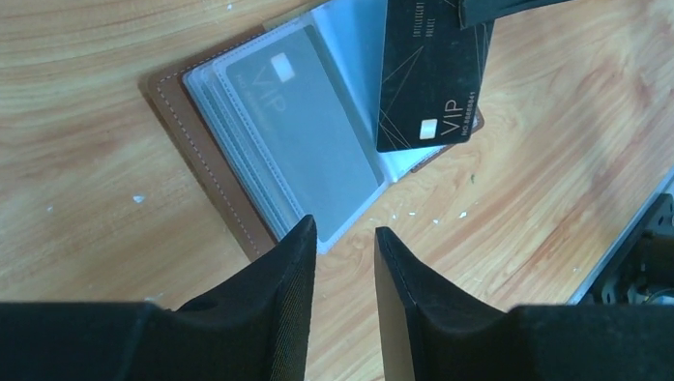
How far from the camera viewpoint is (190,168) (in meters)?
0.17

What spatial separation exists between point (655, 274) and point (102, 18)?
496mm

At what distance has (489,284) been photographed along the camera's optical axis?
29.3 centimetres

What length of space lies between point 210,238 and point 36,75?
0.09m

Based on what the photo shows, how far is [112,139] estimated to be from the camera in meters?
0.16

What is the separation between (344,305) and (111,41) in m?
0.16

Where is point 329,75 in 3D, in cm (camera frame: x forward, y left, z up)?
(19.3, 0.4, 5.3)

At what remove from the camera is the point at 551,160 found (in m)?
0.33

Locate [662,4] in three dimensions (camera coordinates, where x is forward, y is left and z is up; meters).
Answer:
(0.460, -0.374, 0.214)

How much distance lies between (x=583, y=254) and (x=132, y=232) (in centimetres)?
37.0

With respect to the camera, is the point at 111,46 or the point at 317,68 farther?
the point at 317,68

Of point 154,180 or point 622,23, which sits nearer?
point 154,180

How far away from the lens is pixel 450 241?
0.27 metres

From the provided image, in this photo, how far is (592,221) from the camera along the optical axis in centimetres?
37.9

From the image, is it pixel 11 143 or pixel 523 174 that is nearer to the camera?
pixel 11 143

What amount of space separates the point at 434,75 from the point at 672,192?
0.48 meters

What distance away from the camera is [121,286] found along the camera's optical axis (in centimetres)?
16.1

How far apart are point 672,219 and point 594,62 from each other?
24.7 cm

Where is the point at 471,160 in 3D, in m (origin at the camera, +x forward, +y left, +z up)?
(0.275, -0.089, 0.020)

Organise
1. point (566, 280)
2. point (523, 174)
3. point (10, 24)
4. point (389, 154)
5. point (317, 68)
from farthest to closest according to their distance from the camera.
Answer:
point (566, 280)
point (523, 174)
point (389, 154)
point (317, 68)
point (10, 24)

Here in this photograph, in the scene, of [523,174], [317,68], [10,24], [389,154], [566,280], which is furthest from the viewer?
[566,280]

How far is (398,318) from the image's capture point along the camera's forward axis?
0.08 m

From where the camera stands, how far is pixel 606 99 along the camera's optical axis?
0.39m
